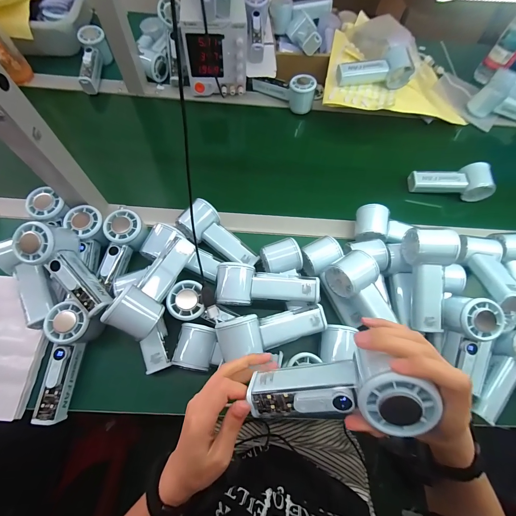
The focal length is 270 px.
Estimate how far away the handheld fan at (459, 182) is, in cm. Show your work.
Edges: (408, 190), (493, 179)
True span ~ 17.3 cm
Apparent span = sqrt((493 - 408)**2 + (190 - 179)**2) = 86 px
Depth = focal length * true span / apparent span = 270 * 17.3 / 86 = 54.3 cm
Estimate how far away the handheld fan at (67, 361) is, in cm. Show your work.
Edges: (80, 305), (32, 424)
True span ~ 17.7 cm
Apparent span = sqrt((80 - 32)**2 + (424 - 305)**2) = 128 px
Depth = focal length * true span / apparent span = 270 * 17.7 / 128 = 37.3 cm
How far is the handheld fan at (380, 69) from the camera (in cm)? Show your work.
Edges: (338, 85), (413, 62)
True span ~ 16.6 cm
Apparent span = sqrt((413 - 338)**2 + (85 - 62)**2) = 78 px
Depth = focal length * true span / apparent span = 270 * 16.6 / 78 = 57.5 cm
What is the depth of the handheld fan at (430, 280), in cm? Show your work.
Edges: (431, 229), (427, 333)
True span ~ 15.4 cm
Apparent span = sqrt((431 - 427)**2 + (333 - 229)**2) = 104 px
Depth = focal length * true span / apparent span = 270 * 15.4 / 104 = 40.0 cm
